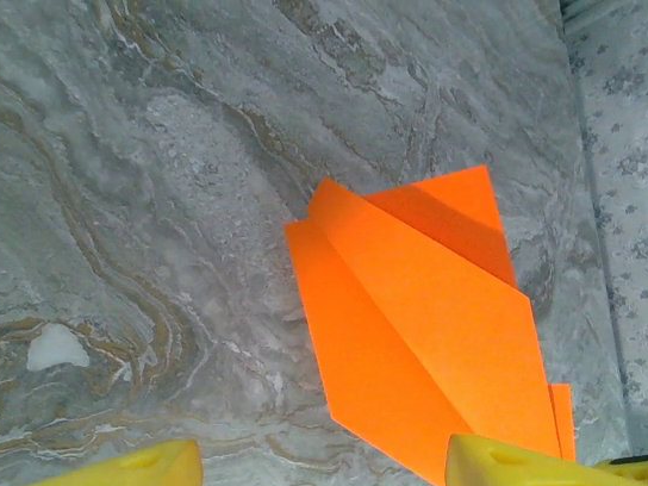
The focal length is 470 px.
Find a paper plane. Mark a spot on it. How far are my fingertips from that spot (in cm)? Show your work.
Where the fingertips would meet: pixel (320, 462), depth ~ 9.3 cm
Paper plane: pixel (423, 330), depth ~ 18.9 cm
Forward = object depth - fingertip depth = 18.9 - 9.3 = 9.6 cm
Right of the fingertips ~ 4.3 cm
Down from the fingertips ~ -1.7 cm
Total distance = sqrt(forward**2 + right**2 + down**2) = sqrt(9.6**2 + 4.3**2 + (-1.7)**2) = 10.7 cm
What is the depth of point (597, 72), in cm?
65.4
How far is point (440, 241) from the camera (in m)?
0.193
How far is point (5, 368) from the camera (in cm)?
16.8
